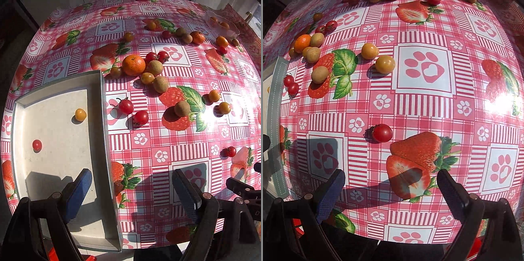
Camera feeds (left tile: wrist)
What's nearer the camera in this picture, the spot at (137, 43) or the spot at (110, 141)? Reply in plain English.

The nearer to the camera, of the spot at (137, 43) and the spot at (110, 141), is the spot at (110, 141).

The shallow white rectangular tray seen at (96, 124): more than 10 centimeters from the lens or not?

Yes.

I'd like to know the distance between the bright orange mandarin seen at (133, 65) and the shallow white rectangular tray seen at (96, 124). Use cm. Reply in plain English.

In the real scene, the bright orange mandarin seen at (133, 65) and the shallow white rectangular tray seen at (96, 124) are separated by 11 centimeters, point to point.

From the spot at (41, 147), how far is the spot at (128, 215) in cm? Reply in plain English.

The spot at (128, 215) lies at a distance from the spot at (41, 147) of about 20 centimeters.

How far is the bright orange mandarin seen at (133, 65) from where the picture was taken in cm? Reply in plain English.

From where the picture was taken, the bright orange mandarin seen at (133, 65) is about 18 centimeters away.

